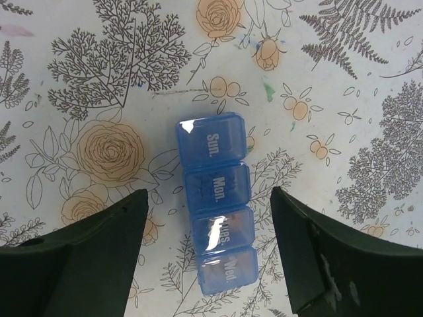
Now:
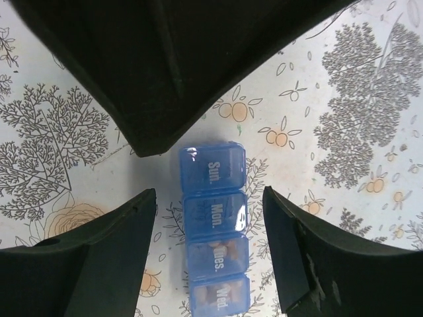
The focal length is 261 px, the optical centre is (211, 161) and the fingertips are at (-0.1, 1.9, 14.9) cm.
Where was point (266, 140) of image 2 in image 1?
[309, 147]
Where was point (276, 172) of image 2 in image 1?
[305, 179]
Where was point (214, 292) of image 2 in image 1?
[222, 265]
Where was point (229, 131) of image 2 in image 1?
[284, 123]
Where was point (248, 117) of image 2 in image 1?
[305, 119]
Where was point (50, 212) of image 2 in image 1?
[93, 118]
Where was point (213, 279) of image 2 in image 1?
[220, 253]
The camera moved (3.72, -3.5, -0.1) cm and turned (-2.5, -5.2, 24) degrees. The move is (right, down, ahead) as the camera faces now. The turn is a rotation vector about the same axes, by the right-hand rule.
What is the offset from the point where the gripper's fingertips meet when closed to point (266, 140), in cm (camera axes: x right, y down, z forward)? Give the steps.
In image 1: (309, 147)
Lens distortion: small
Without the rotation = (309, 147) rotated by (2.5, 5.2, -24) degrees = (320, 90)
Parallax in x = 320 - 266 = 54 px
Pixels from centre = 320 - 211 = 109 px
Depth = (focal length * move right - pixels from centre * move ahead) / parallax = (261 * 3.72 - 109 * (-0.1)) / 54 = (970.92 - (-10.9)) / 54 = 981.82 / 54 = 18.2 cm
Right of the camera = (x - centre x) * depth / focal length = (266 - 211) * 18.2 / 261 = 3.8 cm
Down from the camera = (y - centre y) * depth / focal length = (140 - 161) * 18.2 / 261 = -1.5 cm
From the fingertips = (right, down, depth) - fingertips = (3.8, -1.5, 18.2) - (-0.1, 1.9, 14.9) = (3.9, -3.4, 3.3) cm
Is that point where the fingertips would close? no
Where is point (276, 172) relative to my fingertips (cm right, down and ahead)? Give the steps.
In image 1: (305, 179)
Lens distortion: small
Without the rotation = (305, 179) rotated by (2.5, 5.2, -24) degrees = (329, 122)
Parallax in x = 329 - 276 = 53 px
Pixels from centre = 329 - 211 = 118 px
Depth = (focal length * move right - pixels from centre * move ahead) / parallax = (261 * 3.72 - 118 * (-0.1)) / 53 = (970.92 - (-11.8)) / 53 = 982.72 / 53 = 18.5 cm
Right of the camera = (x - centre x) * depth / focal length = (276 - 211) * 18.5 / 261 = 4.6 cm
Down from the camera = (y - centre y) * depth / focal length = (172 - 161) * 18.5 / 261 = 0.8 cm
From the fingertips = (right, down, depth) - fingertips = (4.6, 0.8, 18.5) - (-0.1, 1.9, 14.9) = (4.7, -1.1, 3.6) cm
Is that point where the fingertips would close? no
